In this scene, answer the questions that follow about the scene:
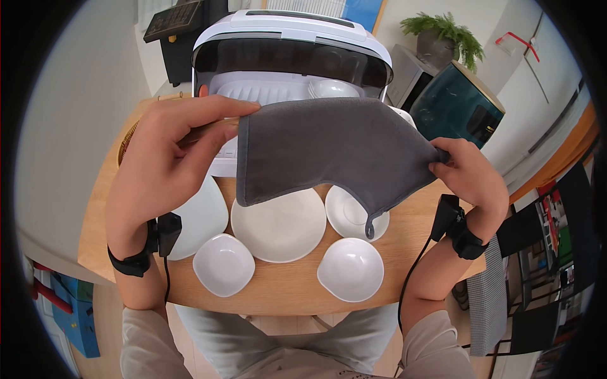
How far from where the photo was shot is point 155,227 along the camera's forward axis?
17.0 centimetres

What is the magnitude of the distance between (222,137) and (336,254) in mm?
252

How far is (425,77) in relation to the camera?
55.8 cm

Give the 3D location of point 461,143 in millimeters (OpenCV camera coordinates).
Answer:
(180, -61, 175)

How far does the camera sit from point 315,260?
0.34 m

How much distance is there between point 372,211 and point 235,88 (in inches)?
18.07

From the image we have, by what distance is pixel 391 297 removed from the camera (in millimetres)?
320

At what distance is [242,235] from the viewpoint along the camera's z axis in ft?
1.05

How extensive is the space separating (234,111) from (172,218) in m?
0.14

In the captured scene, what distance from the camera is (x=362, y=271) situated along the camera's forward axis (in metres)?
0.31

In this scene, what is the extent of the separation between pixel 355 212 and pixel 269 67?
460mm

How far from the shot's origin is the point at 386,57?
0.860 ft

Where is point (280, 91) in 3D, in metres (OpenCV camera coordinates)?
(-0.080, -0.275, 0.461)

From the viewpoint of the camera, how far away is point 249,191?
0.19m

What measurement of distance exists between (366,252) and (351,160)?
0.16 metres

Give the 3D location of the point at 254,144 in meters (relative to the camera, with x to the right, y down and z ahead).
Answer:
(-0.048, -0.042, 0.156)

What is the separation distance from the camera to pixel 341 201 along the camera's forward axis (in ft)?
1.31
